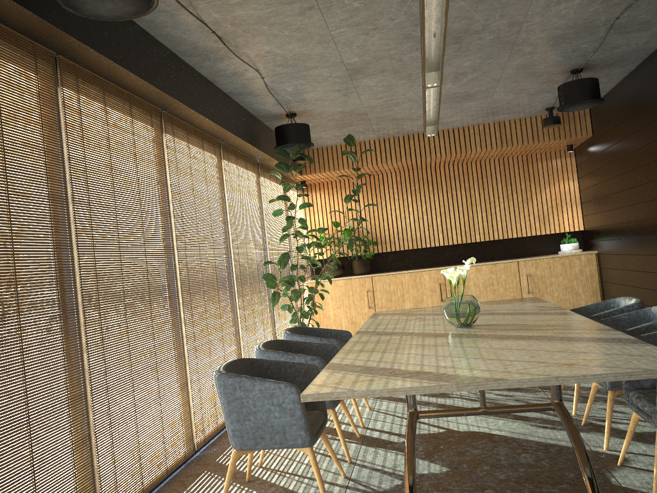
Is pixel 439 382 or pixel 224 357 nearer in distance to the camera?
pixel 439 382

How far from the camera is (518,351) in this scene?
3279mm

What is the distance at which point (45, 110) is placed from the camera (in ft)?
11.4

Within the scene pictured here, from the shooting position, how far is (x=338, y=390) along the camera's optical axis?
2783mm

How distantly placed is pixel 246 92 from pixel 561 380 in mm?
4708

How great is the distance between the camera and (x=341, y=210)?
10.6m

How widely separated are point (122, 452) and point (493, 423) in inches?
121

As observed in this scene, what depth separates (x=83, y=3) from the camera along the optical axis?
2.97 m

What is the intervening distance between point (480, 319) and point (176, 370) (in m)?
2.63

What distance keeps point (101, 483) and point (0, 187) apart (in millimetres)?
1924

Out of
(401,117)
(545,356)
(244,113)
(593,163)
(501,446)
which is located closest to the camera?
(545,356)

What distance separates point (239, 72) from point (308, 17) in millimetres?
1288

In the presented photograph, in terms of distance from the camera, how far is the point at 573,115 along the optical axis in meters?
8.92

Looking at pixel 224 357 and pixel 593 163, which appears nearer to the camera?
pixel 224 357

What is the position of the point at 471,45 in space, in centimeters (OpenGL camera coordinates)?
(138, 194, -552)

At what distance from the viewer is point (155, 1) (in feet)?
10.1

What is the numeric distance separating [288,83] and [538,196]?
5.78 meters

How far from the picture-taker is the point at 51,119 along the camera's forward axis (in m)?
3.52

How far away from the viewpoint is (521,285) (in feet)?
31.1

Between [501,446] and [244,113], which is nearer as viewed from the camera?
[501,446]

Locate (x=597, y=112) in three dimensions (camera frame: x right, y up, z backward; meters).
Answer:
(4.00, 2.00, -8.45)

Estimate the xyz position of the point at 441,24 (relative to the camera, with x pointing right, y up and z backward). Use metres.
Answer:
(0.67, 1.32, -3.38)

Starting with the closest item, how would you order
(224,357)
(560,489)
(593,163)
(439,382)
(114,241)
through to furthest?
(439,382) < (560,489) < (114,241) < (224,357) < (593,163)
